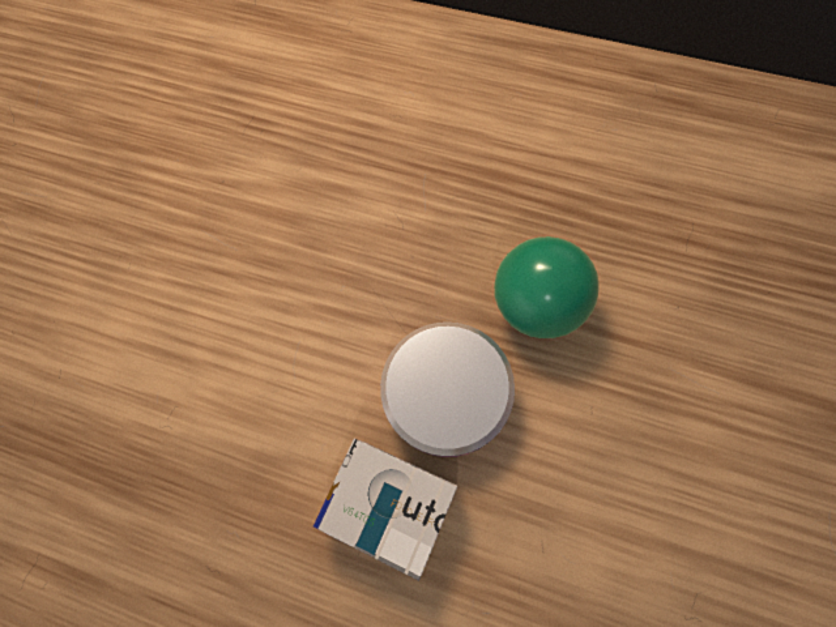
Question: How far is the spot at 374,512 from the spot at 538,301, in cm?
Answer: 15.7

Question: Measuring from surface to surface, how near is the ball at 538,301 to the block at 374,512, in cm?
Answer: 10.5

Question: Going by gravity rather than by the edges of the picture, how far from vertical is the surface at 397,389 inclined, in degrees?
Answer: 90

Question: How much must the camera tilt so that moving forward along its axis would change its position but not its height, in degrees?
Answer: 73

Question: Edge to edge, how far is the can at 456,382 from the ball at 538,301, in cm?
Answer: 1.6

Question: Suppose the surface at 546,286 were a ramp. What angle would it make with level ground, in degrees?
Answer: 21

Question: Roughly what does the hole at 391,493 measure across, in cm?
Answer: 2.7

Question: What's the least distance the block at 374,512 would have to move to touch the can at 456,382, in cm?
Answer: 1.0

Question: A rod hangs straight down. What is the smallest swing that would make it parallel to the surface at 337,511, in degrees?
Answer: 90

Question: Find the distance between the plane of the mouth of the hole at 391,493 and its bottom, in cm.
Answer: 0.4

